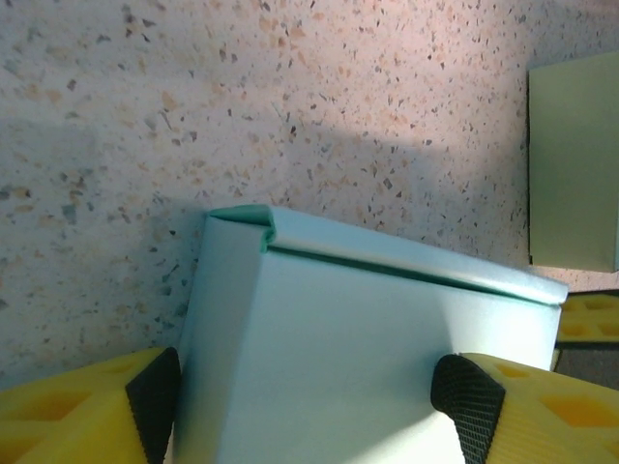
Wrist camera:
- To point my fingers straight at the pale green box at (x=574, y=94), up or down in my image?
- Up
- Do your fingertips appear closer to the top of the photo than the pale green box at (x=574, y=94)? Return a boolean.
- False
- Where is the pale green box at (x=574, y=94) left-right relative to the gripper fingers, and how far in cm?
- Right by 12.0 centimetres
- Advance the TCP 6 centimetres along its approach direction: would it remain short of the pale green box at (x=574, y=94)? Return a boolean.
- True
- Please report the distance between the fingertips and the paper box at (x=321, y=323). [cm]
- Approximately 2.5 centimetres
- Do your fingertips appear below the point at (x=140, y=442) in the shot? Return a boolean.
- False
